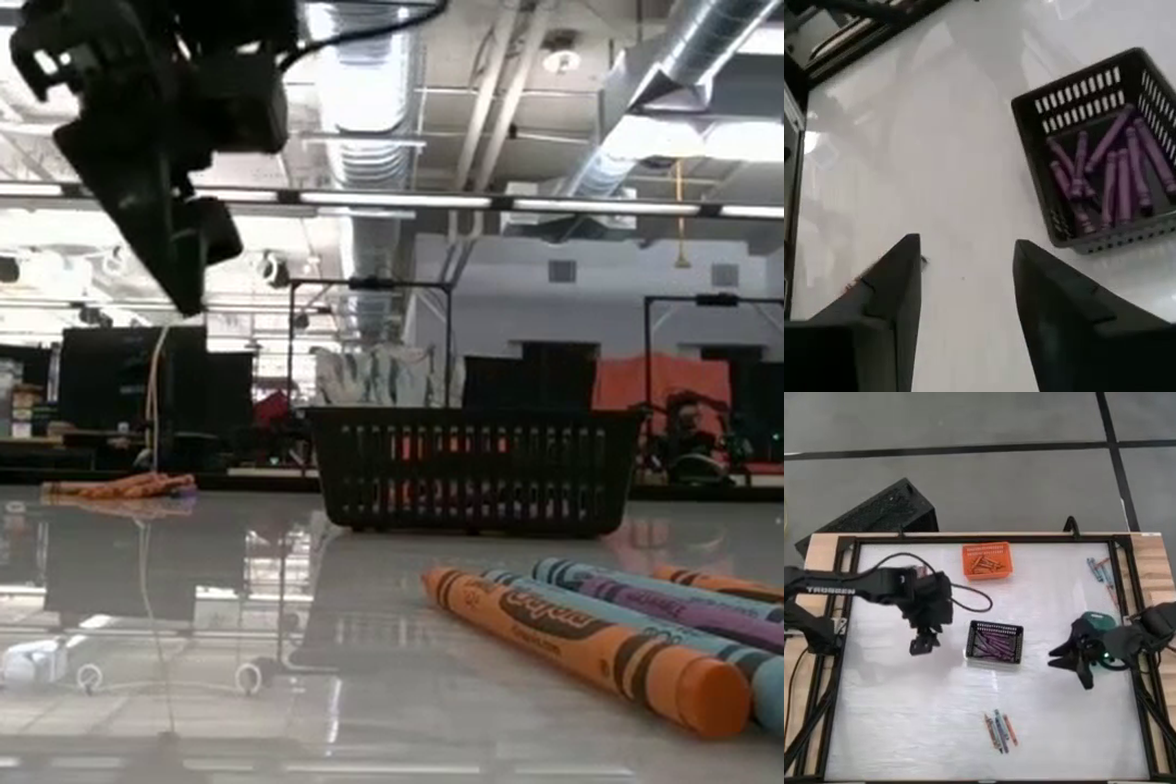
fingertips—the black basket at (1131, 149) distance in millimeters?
About 247 millimetres.
